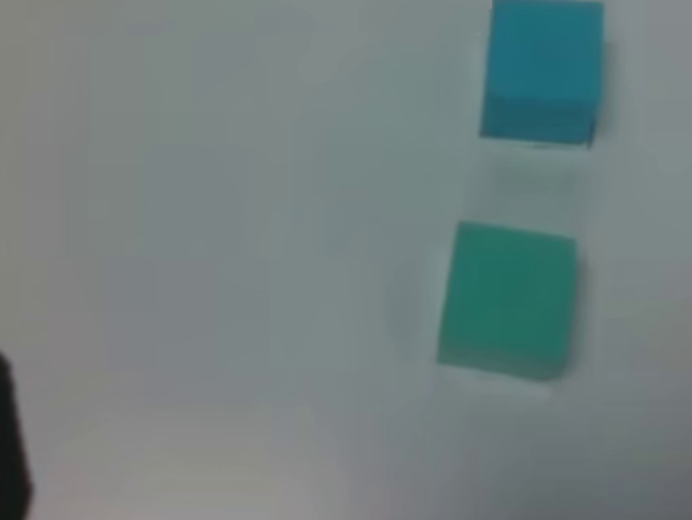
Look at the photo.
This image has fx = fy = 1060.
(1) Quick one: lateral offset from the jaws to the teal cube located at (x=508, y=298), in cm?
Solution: right 4 cm
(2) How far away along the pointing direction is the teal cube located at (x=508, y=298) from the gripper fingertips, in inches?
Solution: 7 in
